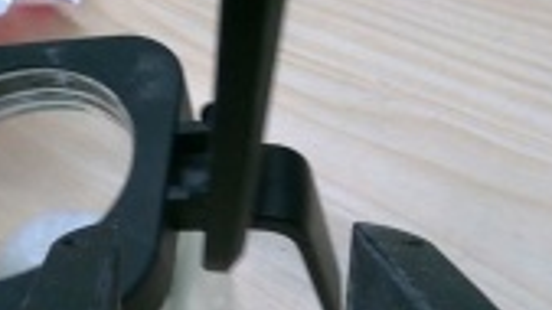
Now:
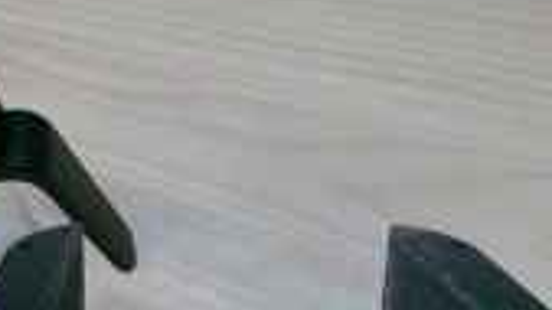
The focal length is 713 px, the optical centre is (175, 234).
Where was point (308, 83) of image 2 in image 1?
[534, 125]
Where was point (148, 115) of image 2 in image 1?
[343, 131]
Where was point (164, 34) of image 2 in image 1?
[364, 37]
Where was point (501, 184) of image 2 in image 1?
out of view
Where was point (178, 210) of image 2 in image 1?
hidden
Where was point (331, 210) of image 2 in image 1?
out of view
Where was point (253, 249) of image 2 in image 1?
out of view
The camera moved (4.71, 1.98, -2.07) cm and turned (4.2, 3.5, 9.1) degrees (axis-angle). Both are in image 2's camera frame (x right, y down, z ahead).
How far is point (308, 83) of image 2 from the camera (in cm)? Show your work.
In image 1: (534, 125)
Lens distortion: small
Corrected for the turn = (534, 125) rotated by (-4.2, -3.5, -9.1) degrees = (461, 130)
Shift in x = 461 - 308 = 153 px
Pixels from centre = 461 - 175 = 286 px
Depth = (focal length * move right - pixels from centre * move ahead) / shift = (713 * 4.71 - 286 * (-2.07)) / 153 = (3358.23 - (-592.02)) / 153 = 3950.25 / 153 = 25.8 cm
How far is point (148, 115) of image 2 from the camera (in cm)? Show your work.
In image 1: (343, 131)
Lens distortion: small
Corrected for the turn = (343, 131) rotated by (-4.2, -3.5, -9.1) degrees = (283, 163)
Shift in x = 283 - 148 = 135 px
Pixels from centre = 283 - 175 = 108 px
Depth = (focal length * move right - pixels from centre * move ahead) / shift = (713 * 4.71 - 108 * (-2.07)) / 135 = (3358.23 - (-223.56)) / 135 = 3581.79 / 135 = 26.5 cm
